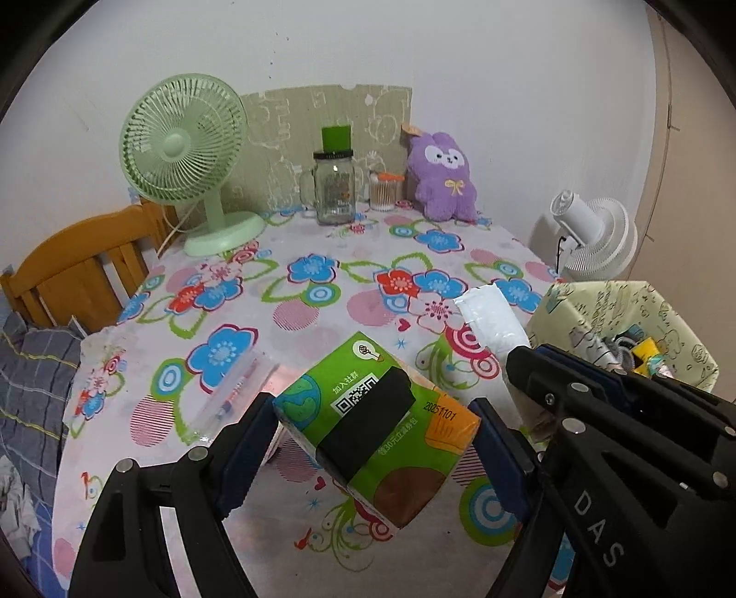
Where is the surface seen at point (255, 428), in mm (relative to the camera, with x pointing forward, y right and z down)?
(90, -41, 38)

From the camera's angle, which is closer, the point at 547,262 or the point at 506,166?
the point at 506,166

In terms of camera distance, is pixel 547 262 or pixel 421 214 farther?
pixel 547 262

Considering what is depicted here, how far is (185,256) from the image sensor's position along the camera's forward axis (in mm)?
442

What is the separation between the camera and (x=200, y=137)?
283mm

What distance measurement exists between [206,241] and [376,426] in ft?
1.600

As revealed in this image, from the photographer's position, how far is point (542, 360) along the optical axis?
0.334 feet

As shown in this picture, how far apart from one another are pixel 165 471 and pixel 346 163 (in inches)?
19.89

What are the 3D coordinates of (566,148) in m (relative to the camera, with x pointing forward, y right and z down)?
(0.591, 0.598, -0.531)

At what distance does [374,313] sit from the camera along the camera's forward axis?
31.8cm

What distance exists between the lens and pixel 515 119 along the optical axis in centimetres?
53.2

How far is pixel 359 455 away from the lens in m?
0.095

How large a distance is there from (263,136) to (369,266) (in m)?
0.401

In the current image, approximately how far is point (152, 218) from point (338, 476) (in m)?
0.686

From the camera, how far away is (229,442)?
3.08 inches

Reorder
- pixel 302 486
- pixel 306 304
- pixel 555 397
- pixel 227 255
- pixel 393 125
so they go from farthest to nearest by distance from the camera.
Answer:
pixel 393 125 → pixel 227 255 → pixel 306 304 → pixel 302 486 → pixel 555 397

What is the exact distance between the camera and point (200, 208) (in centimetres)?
53.9

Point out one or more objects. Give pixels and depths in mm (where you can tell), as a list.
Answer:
- green tissue pack (377, 423): 104 mm
- wooden chair (78, 272)
- flowered tablecloth (322, 285): 359 mm
- green fan (184, 152): 285 mm
- purple plush (444, 177): 504 mm
- glass jar (334, 184)
